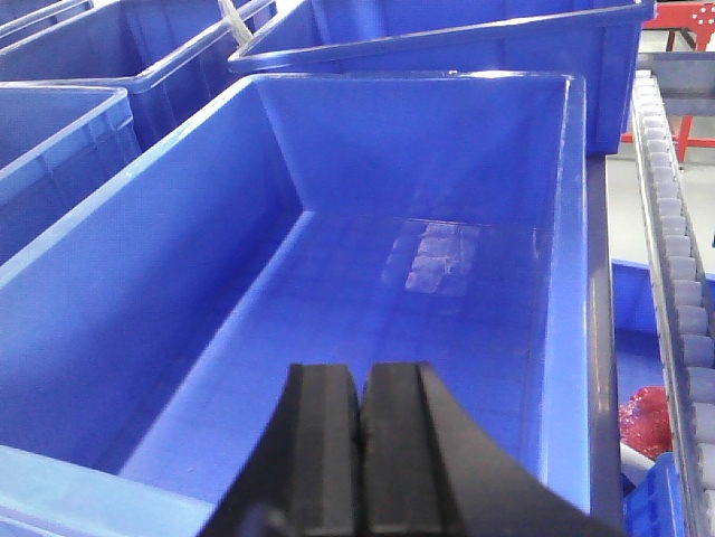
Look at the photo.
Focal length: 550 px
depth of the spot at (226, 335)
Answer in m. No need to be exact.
Around 0.53 m
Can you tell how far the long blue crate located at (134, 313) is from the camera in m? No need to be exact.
Around 0.46 m
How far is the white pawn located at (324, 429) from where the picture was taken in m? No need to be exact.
Not in the image
